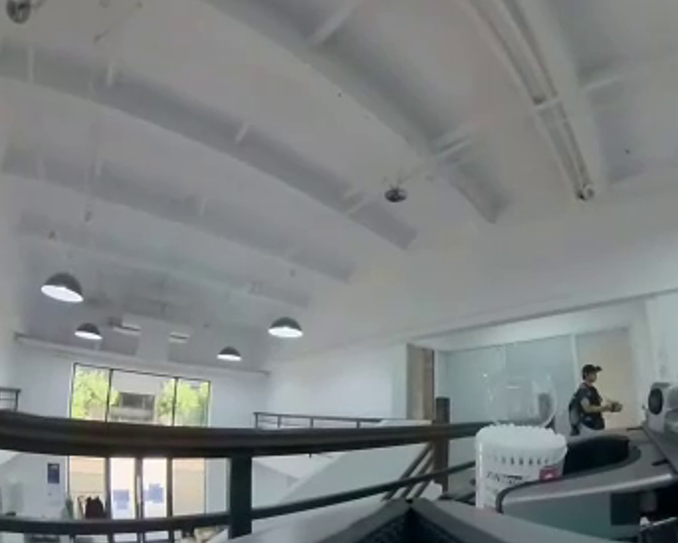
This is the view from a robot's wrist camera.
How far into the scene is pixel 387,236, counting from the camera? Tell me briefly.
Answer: Pixel 387,236 sits 15.1 feet from the camera.
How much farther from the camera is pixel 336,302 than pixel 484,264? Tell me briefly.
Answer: Pixel 336,302 sits deeper in the scene than pixel 484,264, by 7.3 feet.
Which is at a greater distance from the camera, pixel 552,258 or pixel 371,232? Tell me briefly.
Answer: Comparing pixel 552,258 with pixel 371,232, the object at greater depth is pixel 371,232.
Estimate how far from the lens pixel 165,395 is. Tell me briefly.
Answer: The distance from the camera to pixel 165,395 is 19.9 feet.
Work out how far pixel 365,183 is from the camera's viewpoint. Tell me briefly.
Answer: From where the picture was taken, pixel 365,183 is about 12.9 feet away.
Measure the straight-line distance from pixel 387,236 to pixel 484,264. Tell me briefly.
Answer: Measured point to point, pixel 387,236 and pixel 484,264 are 5.0 feet apart.
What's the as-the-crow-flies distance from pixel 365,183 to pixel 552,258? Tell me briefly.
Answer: In the real scene, pixel 365,183 and pixel 552,258 are separated by 8.1 feet, point to point.
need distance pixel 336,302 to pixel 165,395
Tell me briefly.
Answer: The segment joining pixel 336,302 and pixel 165,395 has a length of 14.3 feet.
